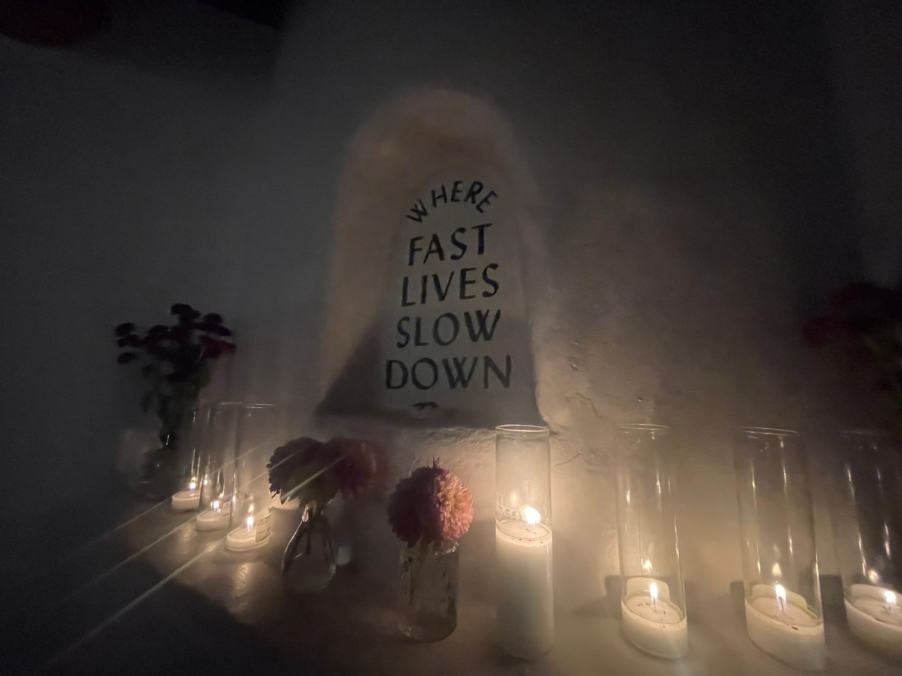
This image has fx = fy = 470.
How long is the white pillar candle at pixel (524,586) in actual size? Tell me briefly. I'd say 0.155 m.
What depth does the camera see the white pillar candle at pixel (524,586) at? Tell me briefly. That's 0.484 m.
Which is bigger in real life, the tall glass candle holder at pixel (522,540) or the flower bouquet at pixel (173,380)? Tell me briefly. The flower bouquet.
Figure out the length of the glass jar vase at pixel (428,591). Tell me briefly. It's about 0.106 m long.
How far should the jaws open to grab the white pillar candle at pixel (524,586)? Tell me briefly. About 0.056 m.
Would a ruler show the glass jar vase at pixel (428,591) as wider than 0.09 m? no
How wide is the clear glass cylinder at pixel (648,543) from the gripper's point of view? Tell me briefly. Around 0.063 m, I'd say.
